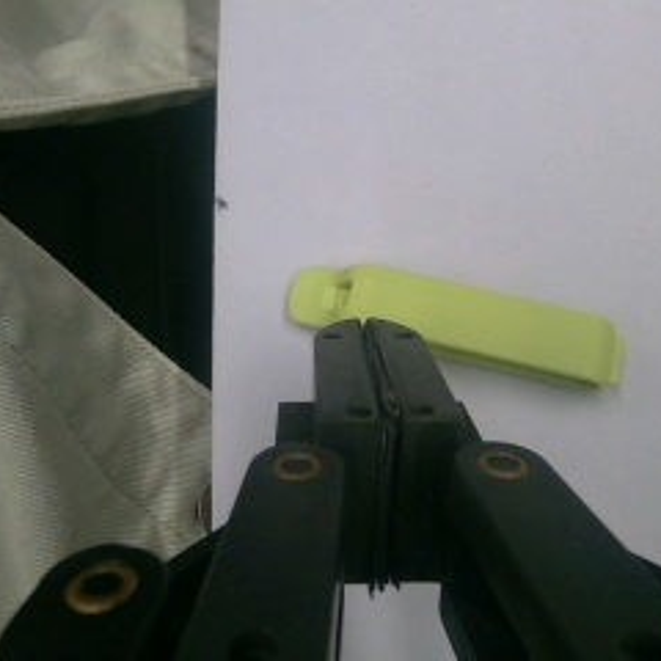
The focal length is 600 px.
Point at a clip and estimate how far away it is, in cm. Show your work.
Position in the image: (458, 329)
Opposite edges: (293, 284), (624, 359)
Apparent size = sqrt((624 - 293)^2 + (359 - 284)^2) = 339 px
Actual size ≈ 6.9 cm
Depth = focal length * actual size / apparent size = 600 * 6.9 / 339 = 12.2 cm
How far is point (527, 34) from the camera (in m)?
0.15
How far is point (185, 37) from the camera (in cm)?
22.3
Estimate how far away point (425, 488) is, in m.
0.08
